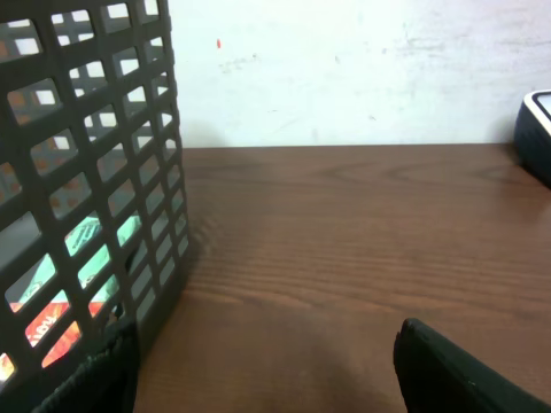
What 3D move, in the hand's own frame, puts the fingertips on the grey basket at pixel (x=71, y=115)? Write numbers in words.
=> Left by nine centimetres, up by three centimetres, forward by ten centimetres.
